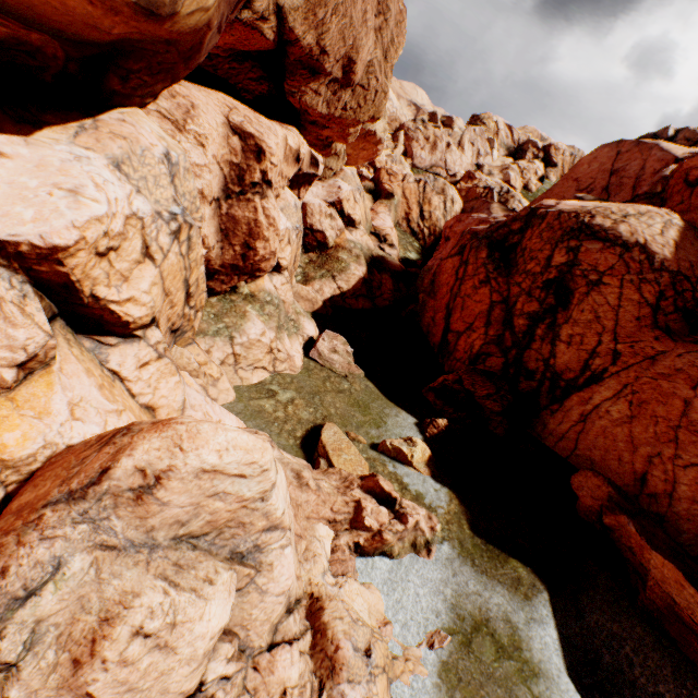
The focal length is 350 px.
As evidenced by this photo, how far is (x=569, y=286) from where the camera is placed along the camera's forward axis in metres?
18.1

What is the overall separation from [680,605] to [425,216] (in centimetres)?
4065

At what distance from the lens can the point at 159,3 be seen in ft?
20.7

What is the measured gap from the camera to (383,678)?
316 inches

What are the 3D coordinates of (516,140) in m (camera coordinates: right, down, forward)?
(34.09, -42.53, 71.06)

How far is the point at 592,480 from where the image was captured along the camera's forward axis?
46.4 ft

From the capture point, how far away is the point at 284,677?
6.80 m

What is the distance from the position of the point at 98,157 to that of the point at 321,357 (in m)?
14.0

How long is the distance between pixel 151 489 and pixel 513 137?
3444 inches

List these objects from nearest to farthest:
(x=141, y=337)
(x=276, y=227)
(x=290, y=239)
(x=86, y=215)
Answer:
(x=86, y=215) < (x=141, y=337) < (x=276, y=227) < (x=290, y=239)

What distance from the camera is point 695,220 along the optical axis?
21281 millimetres

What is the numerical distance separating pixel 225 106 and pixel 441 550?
19.1 metres

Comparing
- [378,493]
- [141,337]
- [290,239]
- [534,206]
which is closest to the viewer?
[141,337]

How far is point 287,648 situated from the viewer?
23.2 feet

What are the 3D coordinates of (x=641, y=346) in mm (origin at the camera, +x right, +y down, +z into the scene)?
(13858, -129, 16516)

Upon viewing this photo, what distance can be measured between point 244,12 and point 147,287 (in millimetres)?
13670

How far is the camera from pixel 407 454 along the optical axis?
15492 mm

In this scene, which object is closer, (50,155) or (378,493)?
(50,155)

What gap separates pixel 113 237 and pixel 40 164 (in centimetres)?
199

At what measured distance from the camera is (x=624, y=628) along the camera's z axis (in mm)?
10719

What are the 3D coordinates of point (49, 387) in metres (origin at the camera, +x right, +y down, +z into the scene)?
(-6.25, 0.81, 7.28)

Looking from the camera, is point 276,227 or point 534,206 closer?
point 276,227

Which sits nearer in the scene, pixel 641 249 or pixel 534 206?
pixel 641 249
